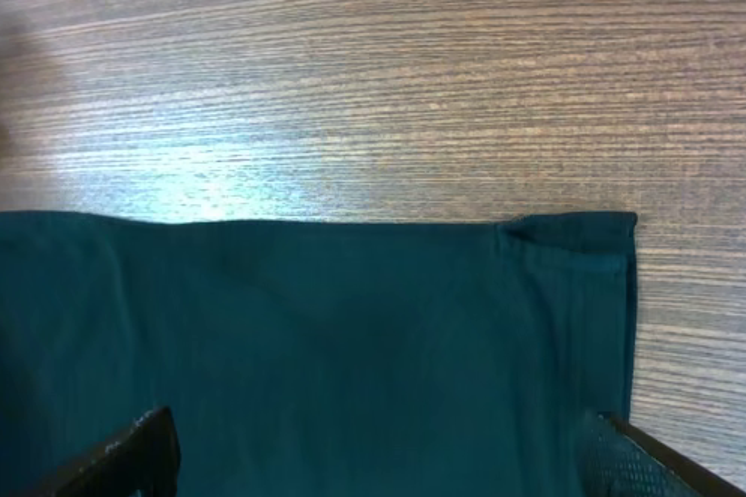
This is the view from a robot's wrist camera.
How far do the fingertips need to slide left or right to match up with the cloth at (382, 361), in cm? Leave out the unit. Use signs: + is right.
-0.3
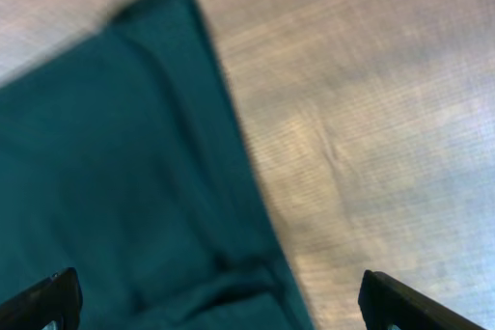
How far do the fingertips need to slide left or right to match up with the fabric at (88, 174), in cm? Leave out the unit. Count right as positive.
-8.0
